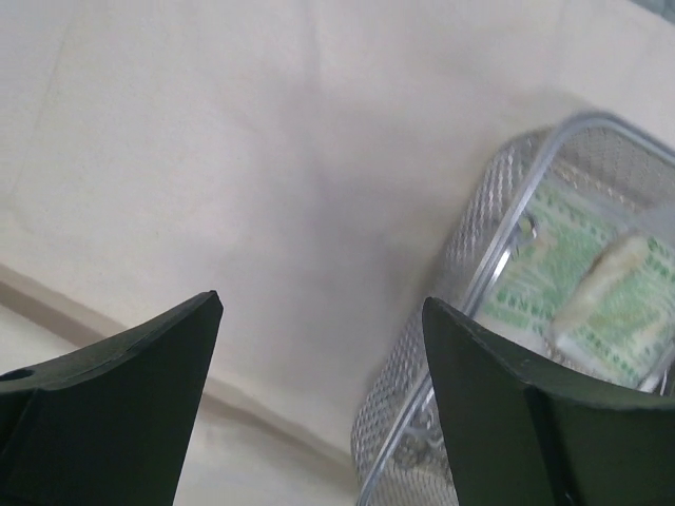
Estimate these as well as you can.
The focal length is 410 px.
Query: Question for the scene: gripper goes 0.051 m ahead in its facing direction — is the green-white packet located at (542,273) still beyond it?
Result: yep
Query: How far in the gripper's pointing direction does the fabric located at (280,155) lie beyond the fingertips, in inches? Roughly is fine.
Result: 5
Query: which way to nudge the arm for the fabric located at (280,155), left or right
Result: left
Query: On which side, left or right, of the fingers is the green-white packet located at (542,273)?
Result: right
